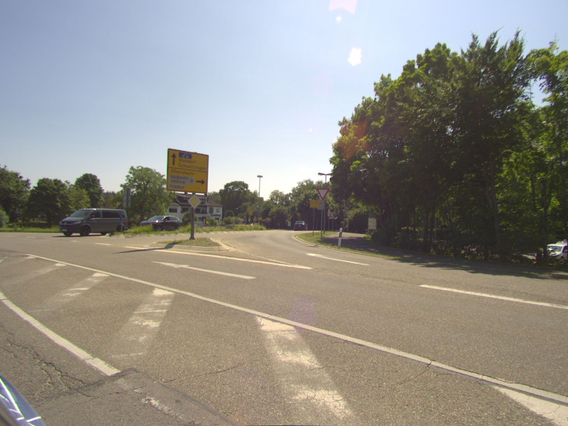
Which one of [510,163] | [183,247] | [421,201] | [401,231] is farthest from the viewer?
[401,231]

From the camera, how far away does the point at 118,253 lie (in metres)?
13.5

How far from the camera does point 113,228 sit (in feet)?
88.2

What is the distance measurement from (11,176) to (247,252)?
240 feet

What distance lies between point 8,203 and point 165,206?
29689mm

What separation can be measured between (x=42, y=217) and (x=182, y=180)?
200 ft

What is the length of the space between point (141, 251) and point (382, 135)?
15.3m

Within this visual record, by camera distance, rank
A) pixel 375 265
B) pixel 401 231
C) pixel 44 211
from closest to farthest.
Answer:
pixel 375 265
pixel 401 231
pixel 44 211

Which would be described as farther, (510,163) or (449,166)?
(510,163)

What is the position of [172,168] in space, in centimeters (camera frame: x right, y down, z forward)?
(-538, -210, 1718)

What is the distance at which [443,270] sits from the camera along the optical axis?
31.7 feet

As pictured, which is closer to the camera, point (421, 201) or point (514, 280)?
point (514, 280)

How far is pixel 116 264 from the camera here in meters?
10.4

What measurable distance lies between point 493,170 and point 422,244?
19.0 ft

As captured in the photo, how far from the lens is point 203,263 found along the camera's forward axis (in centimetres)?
1041

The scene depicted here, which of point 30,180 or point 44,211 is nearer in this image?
point 44,211

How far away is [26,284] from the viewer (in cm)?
760

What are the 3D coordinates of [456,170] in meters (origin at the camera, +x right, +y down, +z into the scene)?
(8.02, -1.92, 16.42)

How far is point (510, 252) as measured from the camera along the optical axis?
17336 millimetres

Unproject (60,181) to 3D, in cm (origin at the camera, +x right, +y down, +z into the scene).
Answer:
(-4230, -584, 6745)

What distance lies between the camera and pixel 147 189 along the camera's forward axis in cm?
6174

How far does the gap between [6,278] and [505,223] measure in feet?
68.5

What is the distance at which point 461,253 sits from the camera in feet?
61.5
